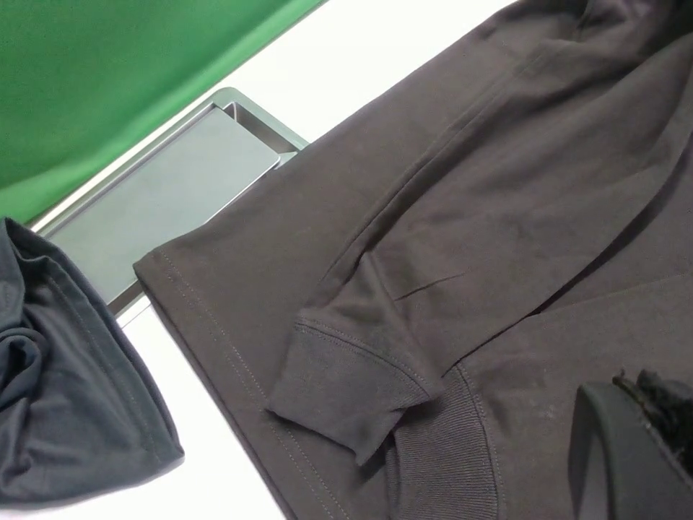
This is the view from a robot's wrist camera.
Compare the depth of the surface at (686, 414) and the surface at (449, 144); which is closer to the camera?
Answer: the surface at (686, 414)
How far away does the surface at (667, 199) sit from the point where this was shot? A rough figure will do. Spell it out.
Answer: sixteen inches
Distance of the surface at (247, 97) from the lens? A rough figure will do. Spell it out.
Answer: twenty-one inches
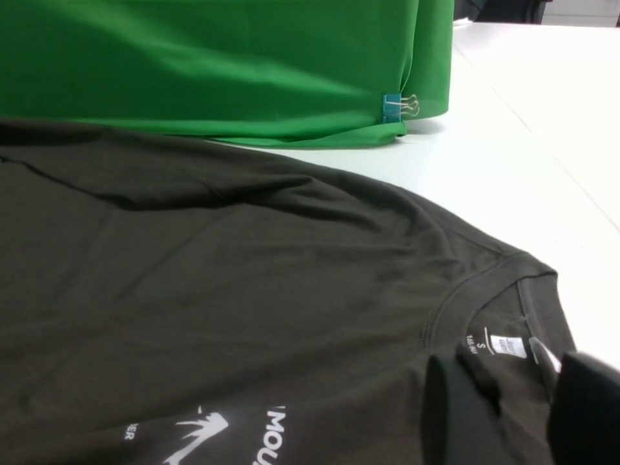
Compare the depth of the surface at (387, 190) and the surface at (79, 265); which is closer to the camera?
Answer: the surface at (79, 265)
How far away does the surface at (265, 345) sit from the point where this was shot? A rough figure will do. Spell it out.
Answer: fourteen inches
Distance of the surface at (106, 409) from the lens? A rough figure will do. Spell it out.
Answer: twelve inches
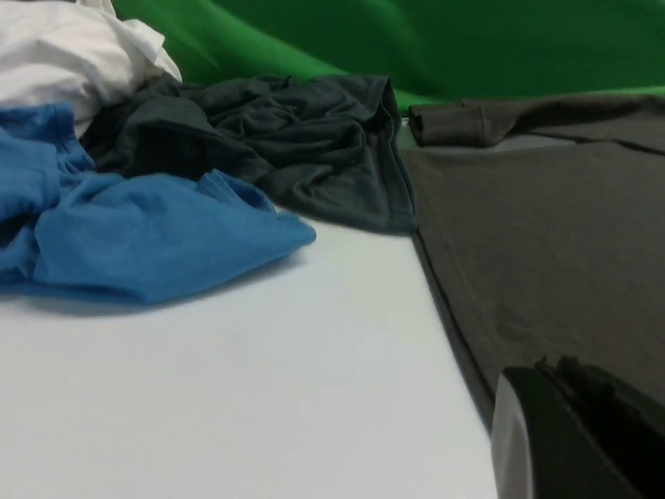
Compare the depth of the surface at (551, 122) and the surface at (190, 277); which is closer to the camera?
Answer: the surface at (190, 277)
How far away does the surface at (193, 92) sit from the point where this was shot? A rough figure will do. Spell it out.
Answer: twenty-two inches
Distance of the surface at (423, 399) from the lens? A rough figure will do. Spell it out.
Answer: thirteen inches
